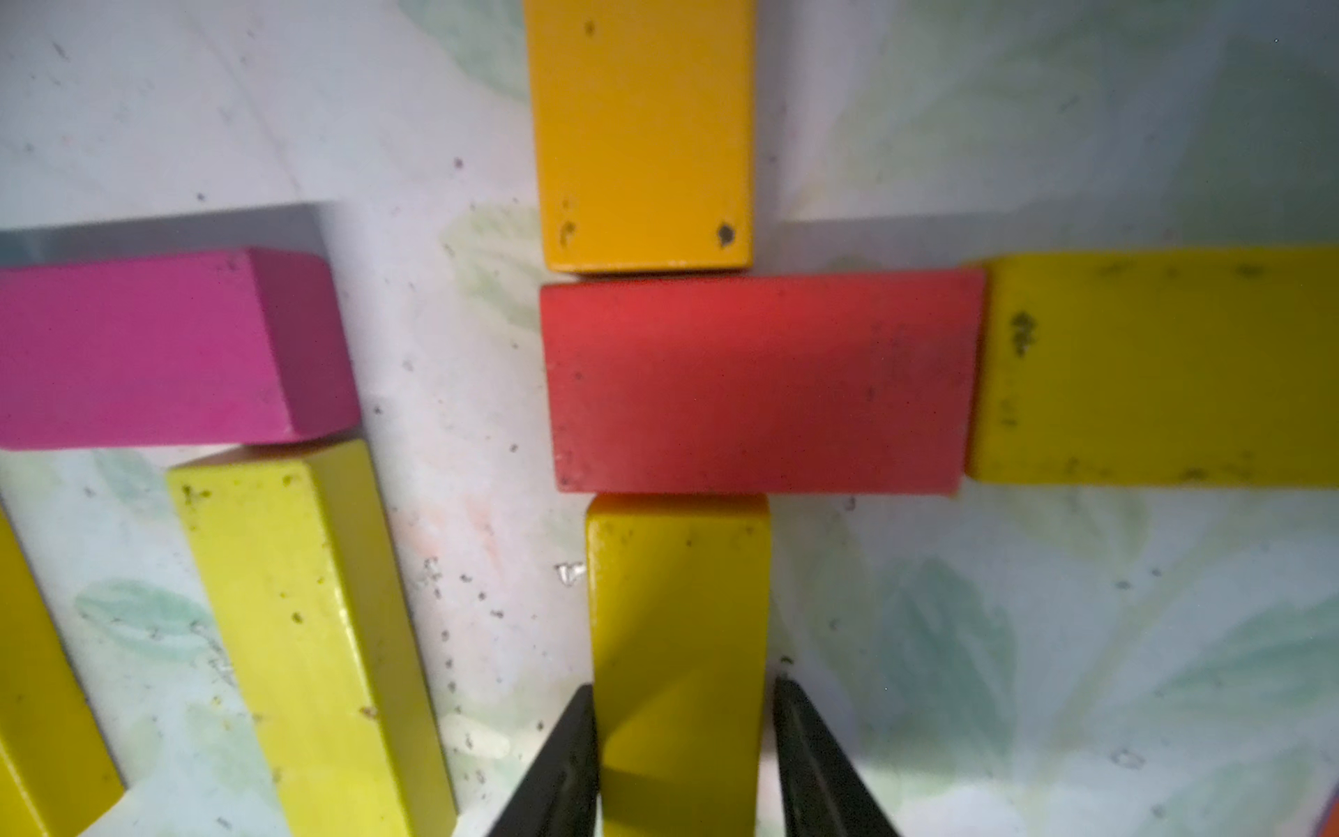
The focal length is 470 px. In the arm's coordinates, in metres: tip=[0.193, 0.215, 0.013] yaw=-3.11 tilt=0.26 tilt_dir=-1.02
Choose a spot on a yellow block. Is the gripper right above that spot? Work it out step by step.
Yellow block: pixel (676, 616)
Where the gripper would land: (693, 698)
Offset right in the image ≈ -0.002 m
Offset up in the image ≈ 0.026 m
Image right, in the arm's axes = (cos(yaw), sin(yaw)) = (cos(-3.11), sin(-3.11)) = (-1.000, -0.032)
Image up, in the arm's axes = (-sin(yaw), cos(yaw)) = (0.032, -1.000)
Move = offset right × image right + offset up × image up = -0.002 × (-1.000, -0.032) + 0.026 × (0.032, -1.000) = (0.003, -0.026) m
New position = tip + move = (0.193, 0.215) + (0.003, -0.026) = (0.196, 0.189) m
Length of the move = √(0.003² + (-0.026)²) = 0.026 m
Lined up (within 0.02 m)? 0.026 ≥ 0.02, so no
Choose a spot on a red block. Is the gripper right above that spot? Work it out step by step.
Red block: pixel (759, 381)
Where the gripper would land: (693, 698)
Offset right in the image ≈ 0.009 m
Offset up in the image ≈ 0.062 m
Image right, in the arm's axes = (cos(yaw), sin(yaw)) = (cos(-3.11), sin(-3.11)) = (-1.000, -0.032)
Image up, in the arm's axes = (-sin(yaw), cos(yaw)) = (0.032, -1.000)
Move = offset right × image right + offset up × image up = 0.009 × (-1.000, -0.032) + 0.062 × (0.032, -1.000) = (-0.007, -0.062) m
New position = tip + move = (0.193, 0.215) + (-0.007, -0.062) = (0.186, 0.153) m
Length of the move = √((-0.007)² + (-0.062)²) = 0.062 m
Lined up (within 0.02 m)? 0.062 ≥ 0.02, so no
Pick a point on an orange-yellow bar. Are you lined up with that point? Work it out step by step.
Orange-yellow bar: pixel (642, 132)
Where the gripper would land: (693, 698)
Offset right in the image ≈ -0.007 m
Offset up in the image ≈ 0.091 m
Image right, in the arm's axes = (cos(yaw), sin(yaw)) = (cos(-3.11), sin(-3.11)) = (-1.000, -0.032)
Image up, in the arm's axes = (-sin(yaw), cos(yaw)) = (0.032, -1.000)
Move = offset right × image right + offset up × image up = -0.007 × (-1.000, -0.032) + 0.091 × (0.032, -1.000) = (0.010, -0.091) m
New position = tip + move = (0.193, 0.215) + (0.010, -0.091) = (0.203, 0.124) m
Length of the move = √(0.010² + (-0.091)²) = 0.092 m
Lined up (within 0.02 m)? 0.092 ≥ 0.02, so no
